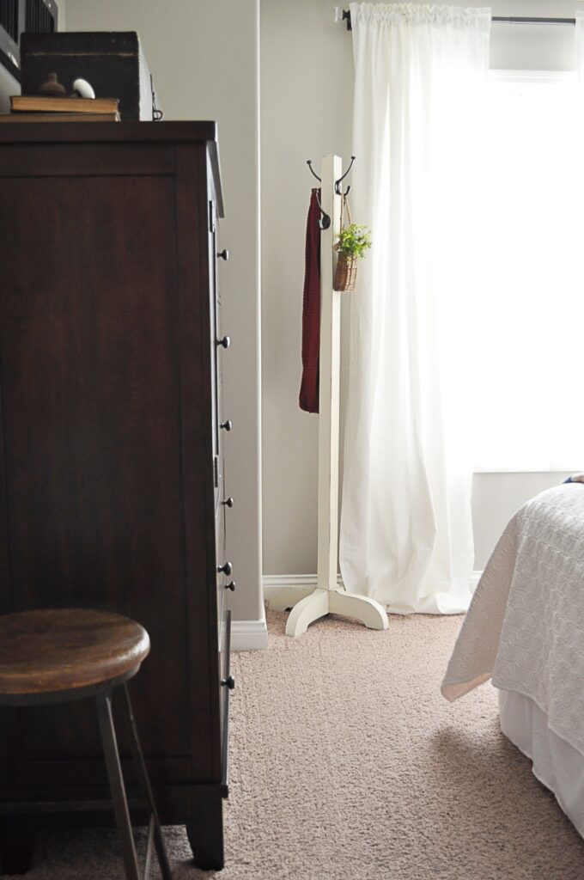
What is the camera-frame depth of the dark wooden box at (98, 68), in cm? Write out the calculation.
Edge pixels: (20, 76), (151, 76)
True size across the line of sight ≈ 27.4 cm
Size in pixels = 151 - 20 = 131 px
Focal length ≈ 860 px
Distance from the camera = focal length · true size / size in pixels = 860 · 27.4 / 131 = 179.9 cm
